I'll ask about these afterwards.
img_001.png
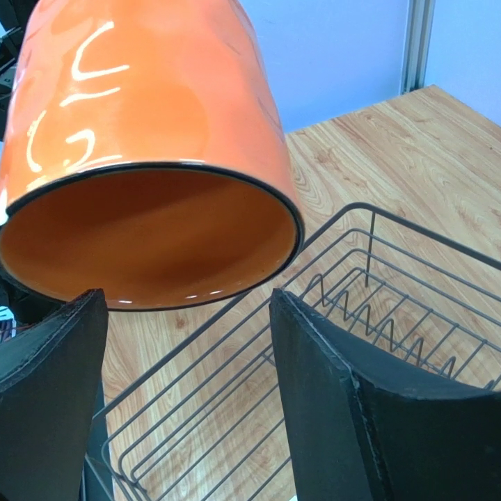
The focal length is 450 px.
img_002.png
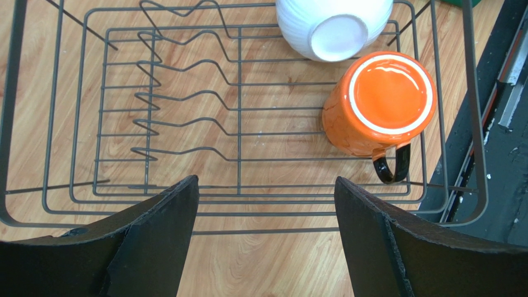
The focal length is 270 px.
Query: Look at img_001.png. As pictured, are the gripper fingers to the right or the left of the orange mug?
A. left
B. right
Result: B. right
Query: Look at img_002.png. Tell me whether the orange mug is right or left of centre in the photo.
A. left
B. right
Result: B. right
